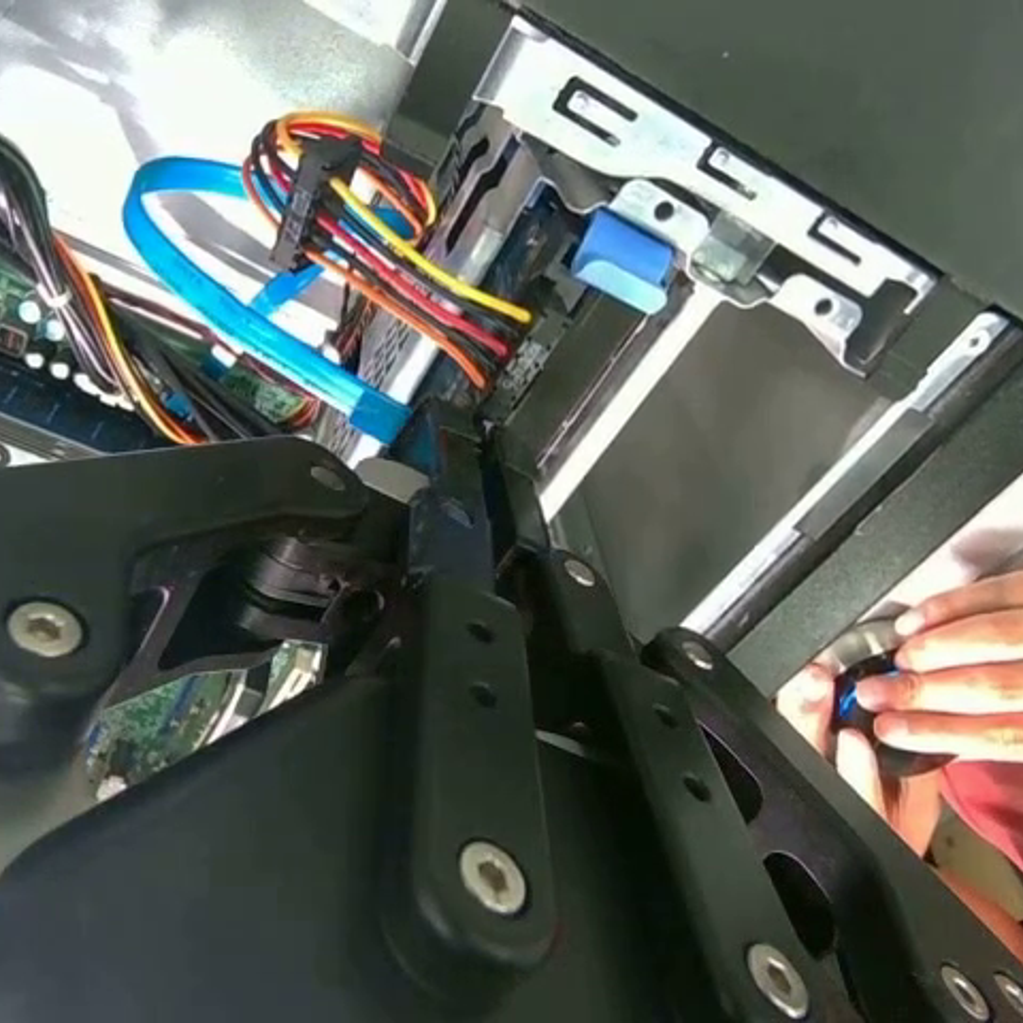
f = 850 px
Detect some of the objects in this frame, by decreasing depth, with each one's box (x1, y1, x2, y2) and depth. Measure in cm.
1. green circuit board: [87, 644, 320, 795], 44.0 cm
2. black cable bundle: [139, 345, 283, 441], 26.4 cm
3. multicolored power cable: [243, 113, 531, 388], 15.6 cm

